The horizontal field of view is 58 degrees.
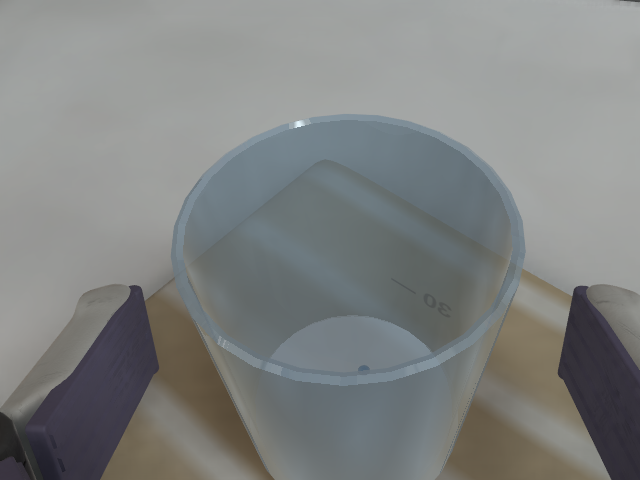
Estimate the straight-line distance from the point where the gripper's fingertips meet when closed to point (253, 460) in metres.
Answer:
0.053

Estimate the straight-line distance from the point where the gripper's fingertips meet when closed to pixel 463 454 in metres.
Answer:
0.052

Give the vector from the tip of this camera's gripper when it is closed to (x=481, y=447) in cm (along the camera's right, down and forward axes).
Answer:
(3.6, 3.6, 2.1)

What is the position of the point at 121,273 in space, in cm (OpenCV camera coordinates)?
(-7.4, 1.2, 21.3)

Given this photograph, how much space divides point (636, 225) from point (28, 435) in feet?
0.676

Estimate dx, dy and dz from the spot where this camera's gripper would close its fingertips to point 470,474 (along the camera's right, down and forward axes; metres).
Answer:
(0.032, 0.041, 0.016)

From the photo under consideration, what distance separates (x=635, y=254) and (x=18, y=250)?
0.230 m

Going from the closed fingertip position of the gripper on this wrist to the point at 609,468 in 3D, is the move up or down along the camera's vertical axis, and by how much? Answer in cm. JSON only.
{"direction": "down", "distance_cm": 2.2}

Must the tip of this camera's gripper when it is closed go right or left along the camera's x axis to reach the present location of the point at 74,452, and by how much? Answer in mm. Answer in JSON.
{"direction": "left", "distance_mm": 51}

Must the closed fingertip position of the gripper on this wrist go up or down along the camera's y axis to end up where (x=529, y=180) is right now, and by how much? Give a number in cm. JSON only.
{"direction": "up", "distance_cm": 4.4}

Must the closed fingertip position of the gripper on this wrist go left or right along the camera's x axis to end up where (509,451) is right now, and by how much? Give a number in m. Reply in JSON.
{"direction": "right", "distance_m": 0.043}

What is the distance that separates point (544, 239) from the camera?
21.1cm

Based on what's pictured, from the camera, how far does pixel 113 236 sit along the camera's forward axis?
22.5 centimetres

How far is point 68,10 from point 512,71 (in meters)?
0.258

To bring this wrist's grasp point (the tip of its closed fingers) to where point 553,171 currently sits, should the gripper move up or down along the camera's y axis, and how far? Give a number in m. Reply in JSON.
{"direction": "up", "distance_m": 0.048}

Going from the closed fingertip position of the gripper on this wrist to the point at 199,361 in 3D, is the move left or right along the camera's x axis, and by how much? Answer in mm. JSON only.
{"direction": "left", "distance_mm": 44}

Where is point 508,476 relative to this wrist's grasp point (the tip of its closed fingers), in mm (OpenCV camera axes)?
(41, 41, 15)

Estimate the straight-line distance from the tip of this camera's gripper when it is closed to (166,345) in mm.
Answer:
72

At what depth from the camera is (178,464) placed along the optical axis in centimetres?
15.8

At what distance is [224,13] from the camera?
12.96 inches
